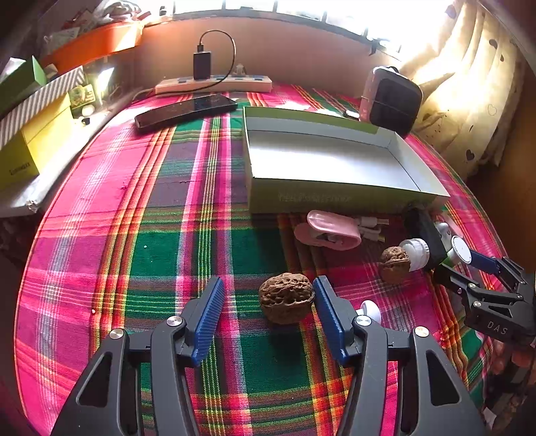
How wide is the large brown walnut @ column 286, row 302 where the fingers would close on it?
30 millimetres

At what distance from the camera does the large brown walnut @ column 286, row 302 appear?
103 millimetres

Figure out whether the black phone @ column 186, row 111 or the power strip @ column 243, row 86 is nearer the camera.
the black phone

